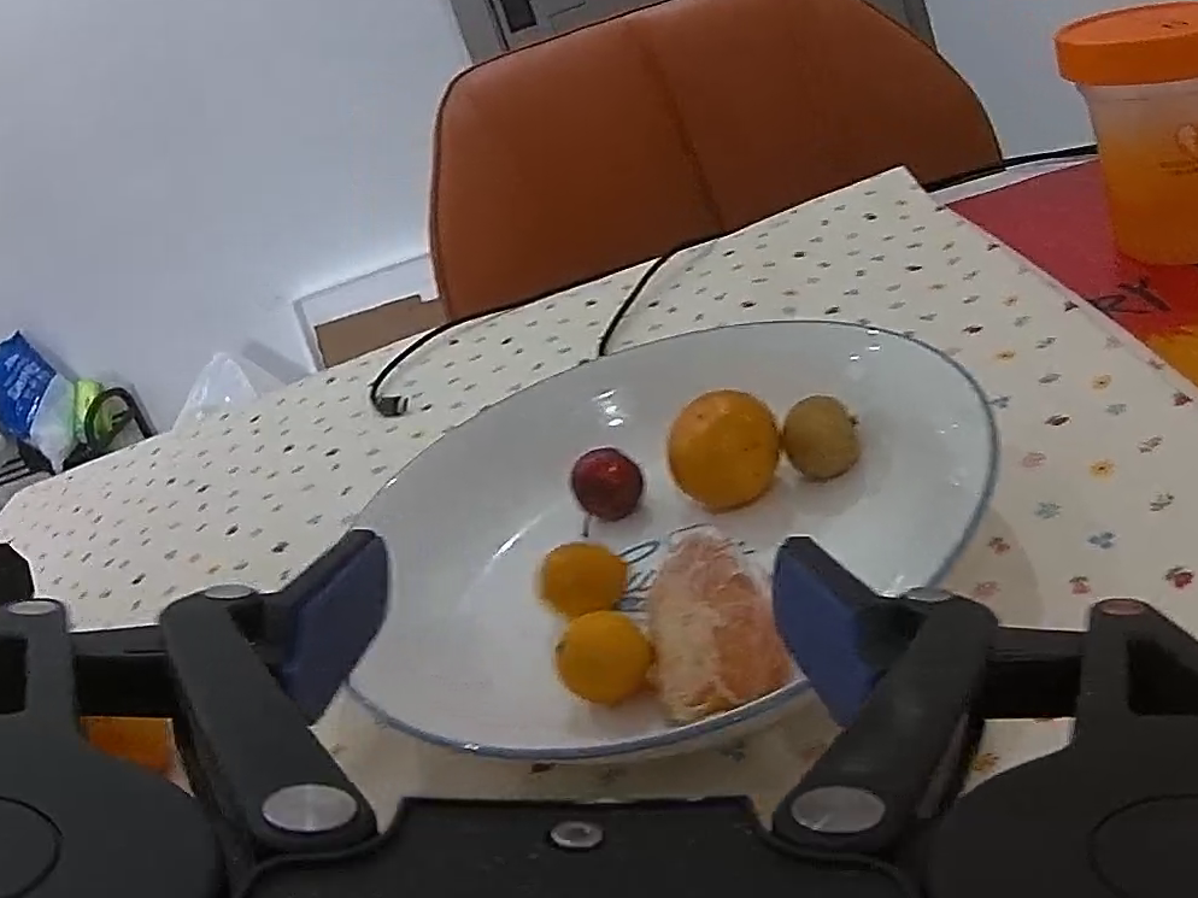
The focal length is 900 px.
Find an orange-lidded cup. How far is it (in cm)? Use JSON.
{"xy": [1163, 74], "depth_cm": 30.5}
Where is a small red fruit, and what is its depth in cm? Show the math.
Location: (608, 482)
Edge pixels: (570, 484), (644, 484)
Size in the image = 644 − 570 = 74 px
Physical size ≈ 2.5 cm
Depth = focal length × physical size / size in the image = 900 × 2.5 / 74 = 30.4 cm
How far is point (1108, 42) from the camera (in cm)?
31.9
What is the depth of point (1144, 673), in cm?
7.4
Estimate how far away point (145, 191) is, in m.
1.766
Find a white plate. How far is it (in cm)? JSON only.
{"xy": [461, 673], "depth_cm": 25.5}
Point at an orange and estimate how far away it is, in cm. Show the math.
Location: (721, 444)
Edge pixels: (723, 391), (723, 510)
Size in the image = 510 − 391 = 119 px
Physical size ≈ 3.9 cm
Depth = focal length × physical size / size in the image = 900 × 3.9 / 119 = 29.5 cm
